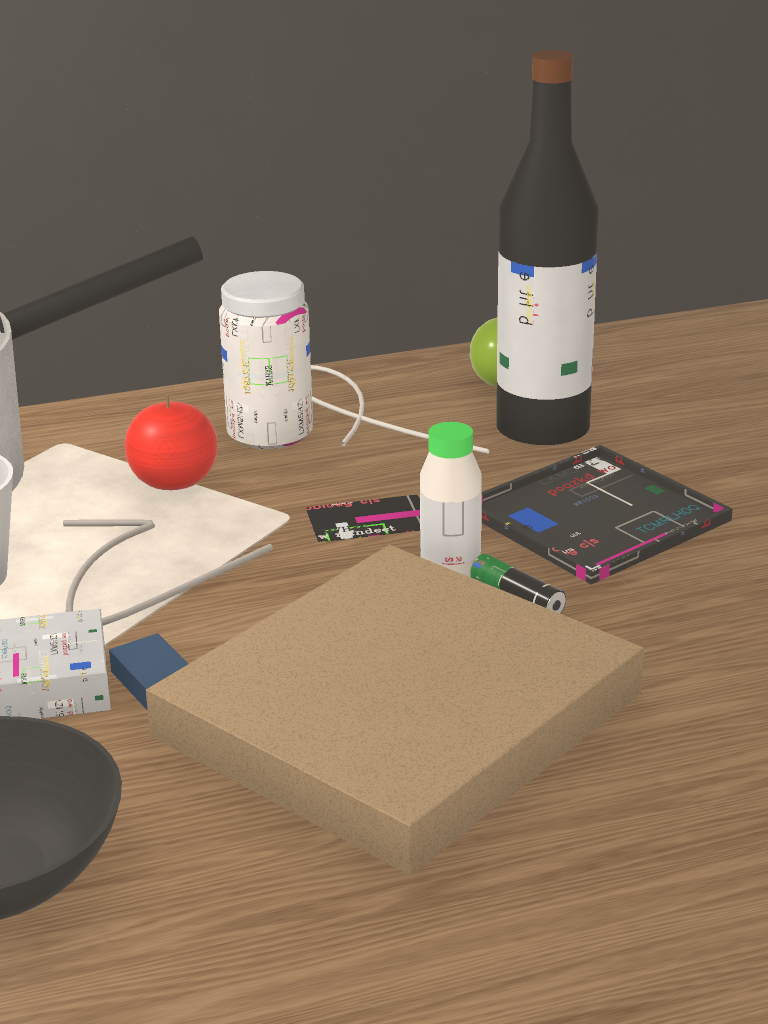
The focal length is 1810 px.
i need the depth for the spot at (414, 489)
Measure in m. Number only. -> 1.38
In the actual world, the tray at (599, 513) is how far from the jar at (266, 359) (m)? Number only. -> 0.28
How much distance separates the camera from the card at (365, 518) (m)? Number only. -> 1.34
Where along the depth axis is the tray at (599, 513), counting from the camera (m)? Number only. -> 1.33
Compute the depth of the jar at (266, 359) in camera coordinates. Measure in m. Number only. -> 1.40
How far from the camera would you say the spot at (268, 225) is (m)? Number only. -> 1.84
